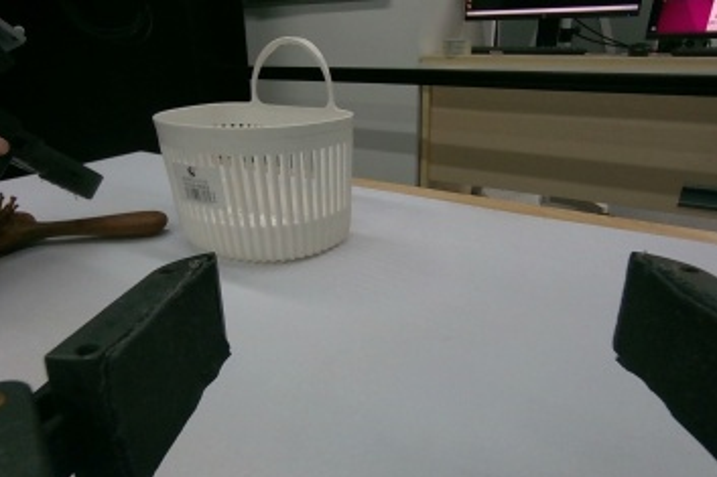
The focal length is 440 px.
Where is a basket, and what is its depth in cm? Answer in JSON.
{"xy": [256, 183], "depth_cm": 30.0}
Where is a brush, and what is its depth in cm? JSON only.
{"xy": [63, 224], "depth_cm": 36.3}
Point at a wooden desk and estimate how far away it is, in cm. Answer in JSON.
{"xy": [610, 122], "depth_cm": 125.6}
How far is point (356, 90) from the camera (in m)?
1.56
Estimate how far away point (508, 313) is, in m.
0.27
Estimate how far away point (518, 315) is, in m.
0.26
